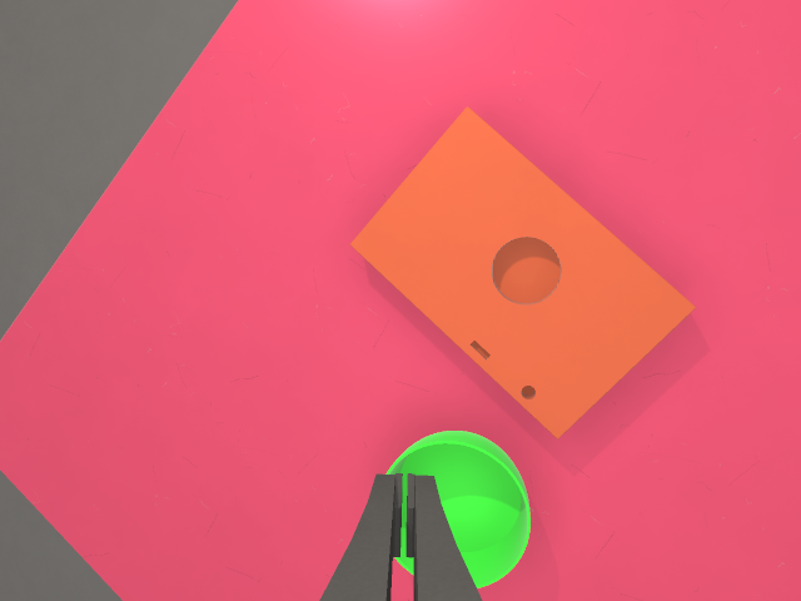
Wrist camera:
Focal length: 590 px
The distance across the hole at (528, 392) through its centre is 0.010 m.
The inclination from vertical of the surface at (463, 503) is 90°.
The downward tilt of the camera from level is 76°.
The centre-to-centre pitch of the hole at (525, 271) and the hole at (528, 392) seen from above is 0.084 m.
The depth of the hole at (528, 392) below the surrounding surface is 0.011 m.
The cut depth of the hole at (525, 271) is 0.013 m.
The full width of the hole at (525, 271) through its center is 0.046 m.
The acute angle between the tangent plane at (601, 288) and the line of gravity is 90°.
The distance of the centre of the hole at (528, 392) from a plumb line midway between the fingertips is 0.052 m.
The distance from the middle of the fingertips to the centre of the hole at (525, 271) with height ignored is 0.044 m.
